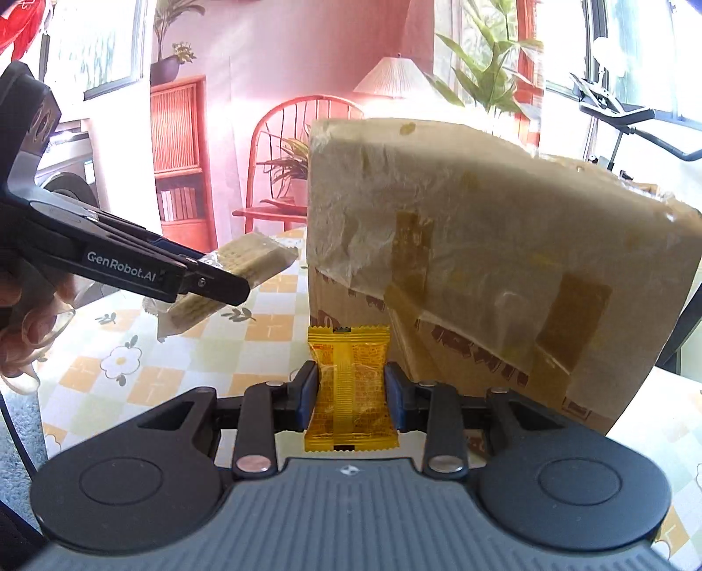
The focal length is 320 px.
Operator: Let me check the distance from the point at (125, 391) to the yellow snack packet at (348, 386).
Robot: Best guess: 272 millimeters.
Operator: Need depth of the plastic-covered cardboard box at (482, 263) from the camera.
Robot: The plastic-covered cardboard box at (482, 263) sits about 176 millimeters away.
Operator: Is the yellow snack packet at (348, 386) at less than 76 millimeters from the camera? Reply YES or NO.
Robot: NO
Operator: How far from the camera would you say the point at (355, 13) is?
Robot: Looks like 665 millimeters.
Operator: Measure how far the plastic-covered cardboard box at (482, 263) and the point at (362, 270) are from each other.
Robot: Approximately 99 millimeters.
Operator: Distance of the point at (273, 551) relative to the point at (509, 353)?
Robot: I get 178 millimeters.
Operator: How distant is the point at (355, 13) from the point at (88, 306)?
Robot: approx 935 millimeters
